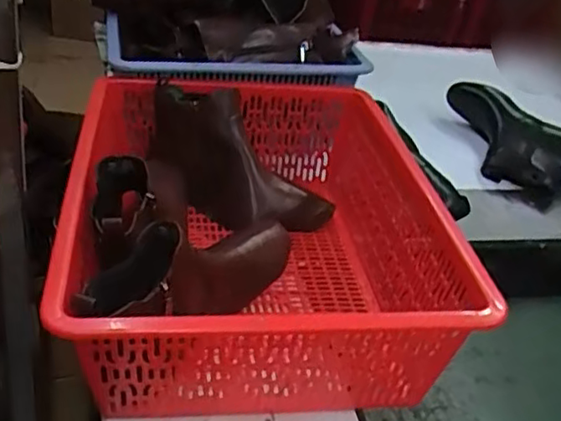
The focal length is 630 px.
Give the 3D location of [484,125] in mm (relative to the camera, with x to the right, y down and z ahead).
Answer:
(379, -158, 1201)

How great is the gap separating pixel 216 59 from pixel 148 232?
39.5 cm

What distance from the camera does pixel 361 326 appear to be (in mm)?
494

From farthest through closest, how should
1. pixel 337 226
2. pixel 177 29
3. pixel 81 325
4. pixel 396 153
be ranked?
pixel 177 29 > pixel 337 226 > pixel 396 153 > pixel 81 325

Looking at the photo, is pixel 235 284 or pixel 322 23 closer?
pixel 235 284

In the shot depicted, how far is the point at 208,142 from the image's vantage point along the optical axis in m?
0.81

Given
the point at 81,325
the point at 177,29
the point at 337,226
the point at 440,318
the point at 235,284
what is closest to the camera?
the point at 81,325

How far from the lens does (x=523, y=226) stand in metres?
0.99

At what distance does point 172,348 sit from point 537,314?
570 mm

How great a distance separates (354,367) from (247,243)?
18.6 cm

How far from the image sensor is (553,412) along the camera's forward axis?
0.71 meters

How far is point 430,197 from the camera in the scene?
662mm

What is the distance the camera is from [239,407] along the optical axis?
57.5 cm

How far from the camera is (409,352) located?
544mm

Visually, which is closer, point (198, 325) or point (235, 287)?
point (198, 325)

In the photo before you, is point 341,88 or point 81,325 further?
point 341,88

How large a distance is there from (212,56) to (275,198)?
0.723 feet

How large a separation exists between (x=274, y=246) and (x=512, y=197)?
531 millimetres

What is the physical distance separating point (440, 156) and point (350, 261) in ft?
1.77

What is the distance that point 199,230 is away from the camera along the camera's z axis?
0.81 meters

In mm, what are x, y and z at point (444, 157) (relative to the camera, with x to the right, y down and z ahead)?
(319, -103, 1255)

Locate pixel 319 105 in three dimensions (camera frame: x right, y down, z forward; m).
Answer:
(0.054, -0.148, 0.891)

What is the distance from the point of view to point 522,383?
74.2 cm
